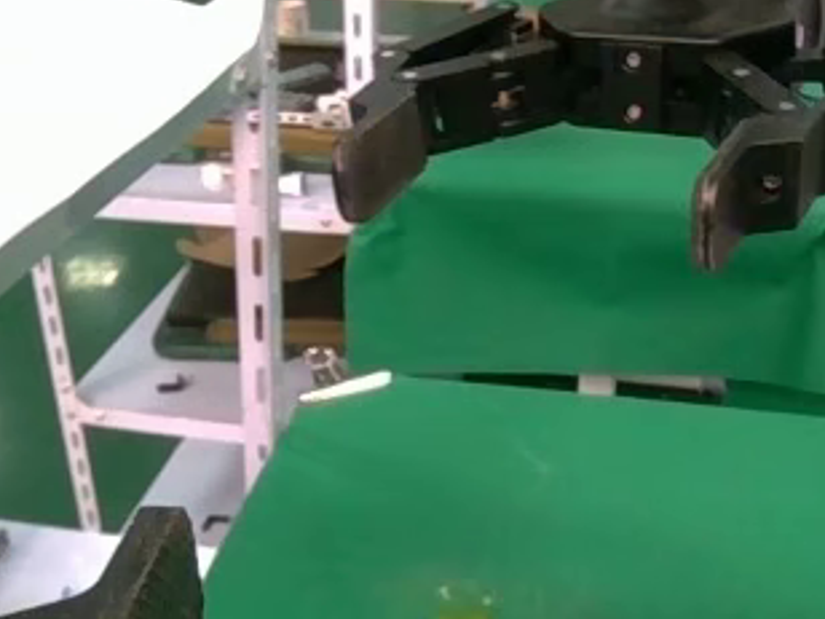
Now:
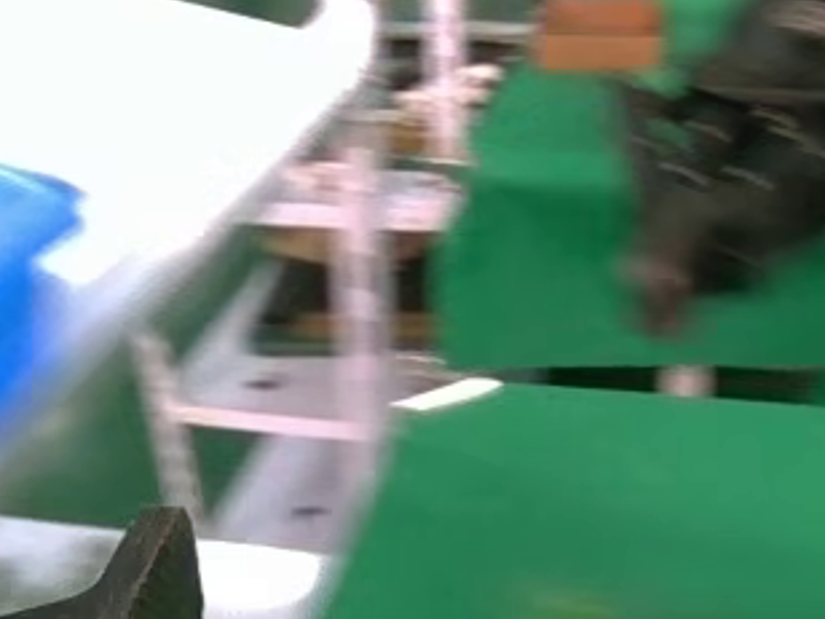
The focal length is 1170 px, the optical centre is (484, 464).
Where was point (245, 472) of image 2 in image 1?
[150, 478]
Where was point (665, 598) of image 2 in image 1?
[555, 590]
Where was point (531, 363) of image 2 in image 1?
[435, 368]
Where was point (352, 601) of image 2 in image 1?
[237, 587]
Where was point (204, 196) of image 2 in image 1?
[87, 163]
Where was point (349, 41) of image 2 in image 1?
[242, 8]
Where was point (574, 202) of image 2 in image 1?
[486, 207]
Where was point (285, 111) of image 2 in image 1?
[178, 85]
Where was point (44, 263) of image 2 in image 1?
out of view
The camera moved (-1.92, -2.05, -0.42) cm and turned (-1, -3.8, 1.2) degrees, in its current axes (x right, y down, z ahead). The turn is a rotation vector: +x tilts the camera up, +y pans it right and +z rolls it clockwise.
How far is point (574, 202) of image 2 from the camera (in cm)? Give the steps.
Match in image 1: (486, 207)
Lens distortion: small
Corrected for the turn = (486, 207) rotated by (1, 3.8, -1.2) degrees = (558, 184)
Disparity in y = 184 − 202 = -18 px
Pixels from centre = 184 − 464 = -280 px
Depth = (focal length × move down − pixels from centre × move ahead) / disparity = (1170 × (-2.05) − (-280) × (-0.42)) / (-18) = (-2398.5 − 117.6) / (-18) = -2516.1 / (-18) = 139.8 cm
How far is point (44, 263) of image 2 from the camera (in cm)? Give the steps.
Match in image 1: out of view, so can't triangulate
Depth ≈ 40.2 cm
